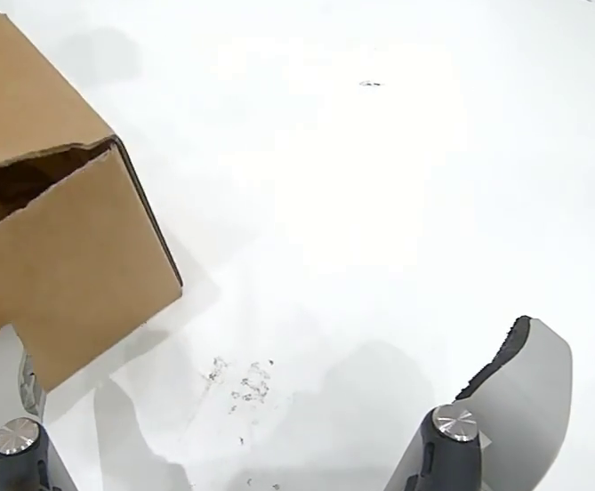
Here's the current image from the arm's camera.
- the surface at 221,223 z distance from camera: 18.8 centimetres
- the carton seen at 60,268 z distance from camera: 11.3 centimetres
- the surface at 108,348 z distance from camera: 15.6 centimetres
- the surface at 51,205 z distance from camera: 9.9 centimetres
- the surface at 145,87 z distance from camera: 23.4 centimetres
